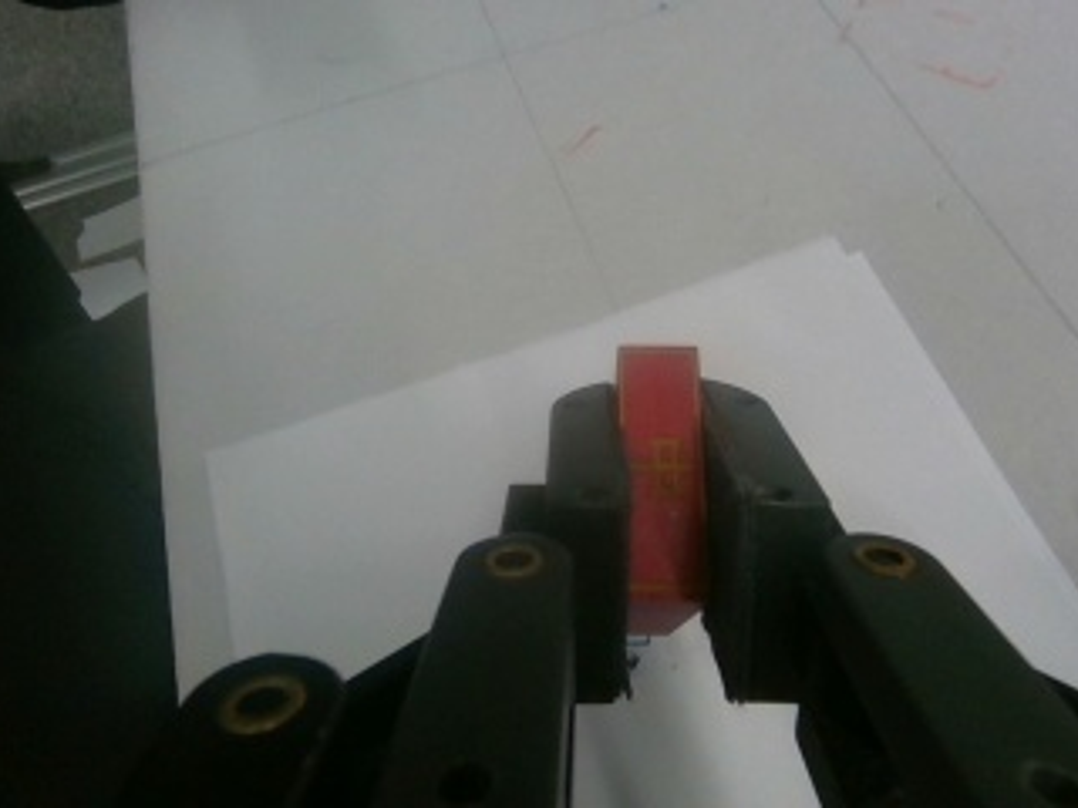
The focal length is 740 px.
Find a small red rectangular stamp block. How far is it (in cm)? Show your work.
Location: (661, 412)
Edges: (657, 347), (668, 629)
Size in the image = sqrt((668 - 657)^2 + (629 - 347)^2) = 282 px
Actual size ≈ 3.9 cm
Depth = focal length * actual size / size in the image = 740 * 3.9 / 282 = 10.2 cm
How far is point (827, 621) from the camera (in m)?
0.068
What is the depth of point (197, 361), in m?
0.172
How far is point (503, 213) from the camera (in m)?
0.185
